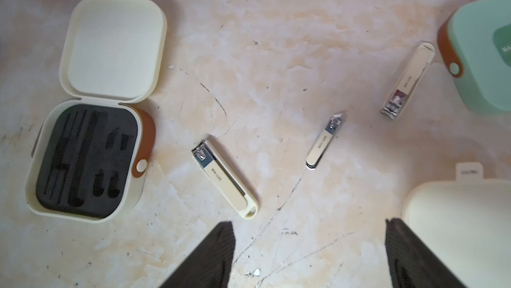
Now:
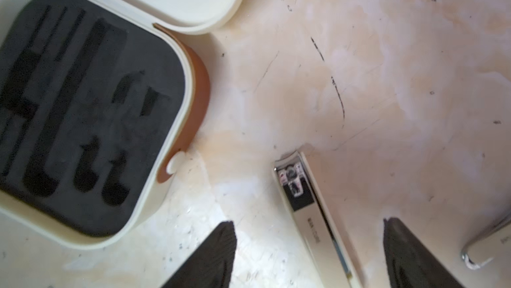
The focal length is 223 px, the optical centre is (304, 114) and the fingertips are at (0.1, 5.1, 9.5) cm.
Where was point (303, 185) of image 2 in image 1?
[205, 153]
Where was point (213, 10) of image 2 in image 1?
[144, 86]
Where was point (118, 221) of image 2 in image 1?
[117, 203]
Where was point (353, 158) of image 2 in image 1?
[236, 134]
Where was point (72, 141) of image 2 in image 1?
[90, 175]
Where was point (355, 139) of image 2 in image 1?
[234, 124]
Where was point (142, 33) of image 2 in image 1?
[114, 109]
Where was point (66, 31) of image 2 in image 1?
[79, 122]
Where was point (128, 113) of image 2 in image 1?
[115, 151]
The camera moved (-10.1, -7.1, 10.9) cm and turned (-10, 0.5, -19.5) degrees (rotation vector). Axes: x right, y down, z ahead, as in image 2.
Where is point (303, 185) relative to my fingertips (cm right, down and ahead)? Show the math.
Match in image 1: (205, 153)
Lens distortion: small
With the camera's turn undone = (205, 153) rotated by (10, -0.5, 19.5) degrees = (202, 79)
Disparity in y = 79 - 185 = -106 px
Pixels from centre = 79 - 114 = -35 px
Depth = (focal length * move down - pixels from centre * move ahead) / disparity = (223 * (-7.1) - (-35) * 10.9) / (-106) = (-1583.3 - (-381.5)) / (-106) = -1201.8 / (-106) = 11.3 cm
Right of the camera: about -0.1 cm
Down from the camera: about 3.4 cm
From the fingertips = (right, down, depth) - fingertips = (-0.1, 3.4, 11.3) - (0.1, 5.1, 9.5) = (-0.2, -1.7, 1.8) cm
Would closing now pinch that exact spot? no
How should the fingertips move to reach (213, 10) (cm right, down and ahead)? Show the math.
Match in image 1: (144, 86)
Lens distortion: small
With the camera's turn undone = (144, 86) rotated by (10, -0.5, 19.5) degrees = (158, -11)
Disparity in x = 158 - 213 = -55 px
Pixels from centre = 158 - 304 = -146 px
Depth = (focal length * move right - pixels from centre * move ahead) / disparity = (223 * (-10.1) - (-146) * 10.9) / (-55) = (-2252.3 - (-1591.4)) / (-55) = -660.9 / (-55) = 12.0 cm
Right of the camera: about -4.9 cm
Down from the camera: about -5.2 cm
From the fingertips = (right, down, depth) - fingertips = (-4.9, -5.2, 12.0) - (0.1, 5.1, 9.5) = (-5.0, -10.3, 2.5) cm
Would closing now pinch that exact spot? no
